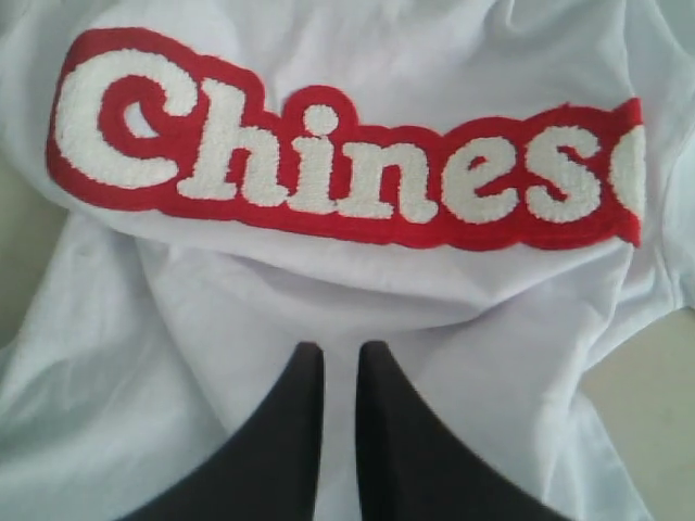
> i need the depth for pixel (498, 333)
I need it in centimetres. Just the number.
23.9
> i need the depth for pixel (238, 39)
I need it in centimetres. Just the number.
27.1
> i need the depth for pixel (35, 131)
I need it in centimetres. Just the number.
24.5
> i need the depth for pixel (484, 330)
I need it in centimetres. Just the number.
24.2
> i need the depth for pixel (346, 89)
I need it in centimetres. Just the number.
27.3
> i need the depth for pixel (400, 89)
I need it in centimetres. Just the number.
27.4
